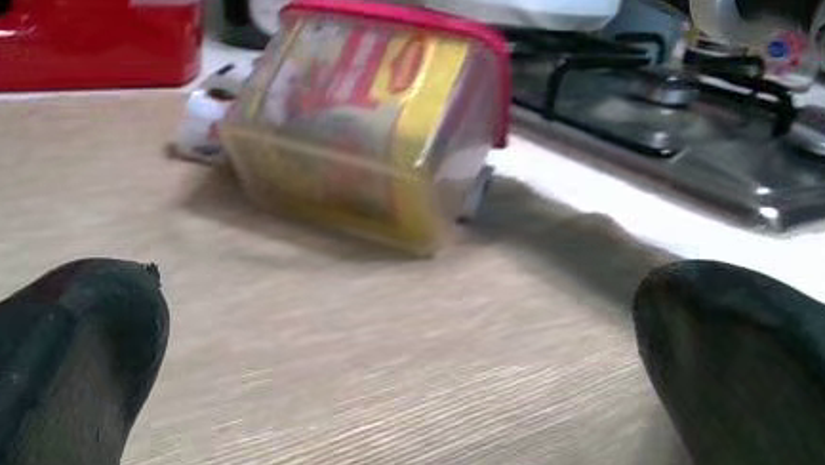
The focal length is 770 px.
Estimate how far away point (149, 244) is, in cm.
26.4
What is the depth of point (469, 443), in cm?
19.5
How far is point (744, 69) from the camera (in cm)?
59.0
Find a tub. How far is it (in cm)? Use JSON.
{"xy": [364, 128], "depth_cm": 26.1}
